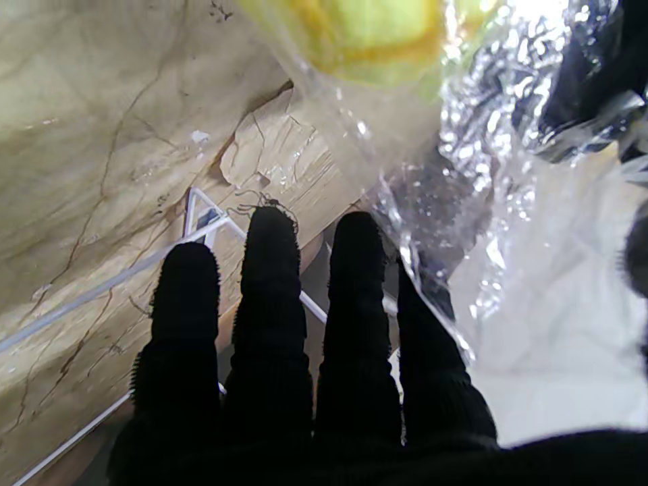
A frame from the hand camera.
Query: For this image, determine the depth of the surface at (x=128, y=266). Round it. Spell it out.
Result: twenty-four centimetres
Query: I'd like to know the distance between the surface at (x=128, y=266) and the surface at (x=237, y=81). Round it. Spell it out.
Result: fourteen centimetres
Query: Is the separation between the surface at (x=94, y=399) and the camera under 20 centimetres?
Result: no
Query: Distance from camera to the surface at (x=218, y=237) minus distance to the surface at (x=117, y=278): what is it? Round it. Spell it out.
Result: eight centimetres
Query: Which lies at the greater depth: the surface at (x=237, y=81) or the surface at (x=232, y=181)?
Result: the surface at (x=232, y=181)
